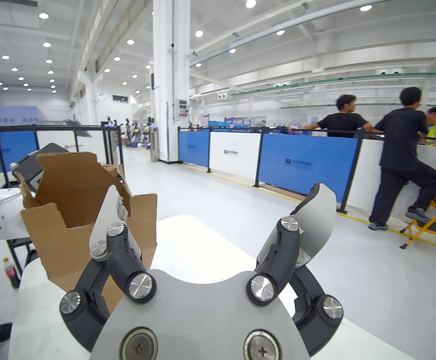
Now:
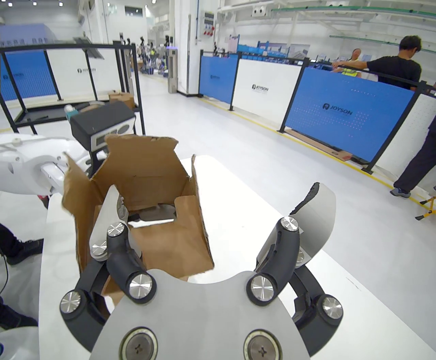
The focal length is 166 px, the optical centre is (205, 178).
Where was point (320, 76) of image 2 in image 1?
[279, 138]
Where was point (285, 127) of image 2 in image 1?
[259, 182]
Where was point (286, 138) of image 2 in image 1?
[262, 191]
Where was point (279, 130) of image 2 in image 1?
[254, 185]
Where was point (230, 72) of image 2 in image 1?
[205, 141]
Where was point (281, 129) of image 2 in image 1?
[255, 184]
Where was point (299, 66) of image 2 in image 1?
[259, 132]
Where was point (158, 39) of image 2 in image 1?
[142, 119]
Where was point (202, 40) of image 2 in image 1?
[178, 119]
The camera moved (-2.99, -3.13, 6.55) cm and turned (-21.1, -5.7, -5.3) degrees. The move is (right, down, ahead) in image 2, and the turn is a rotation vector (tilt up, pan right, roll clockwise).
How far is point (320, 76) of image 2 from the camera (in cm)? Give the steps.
Match in image 1: (279, 138)
Lens distortion: too large to triangulate
Depth ≈ 215.6 cm
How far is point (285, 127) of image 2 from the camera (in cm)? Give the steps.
Match in image 1: (259, 182)
Lens distortion: small
With the camera's turn undone = (259, 182) rotated by (21.1, 5.7, 5.3) degrees = (284, 124)
Shift in y = 124 - 127 = -3 px, too small to triangulate
Depth ≈ 292.7 cm
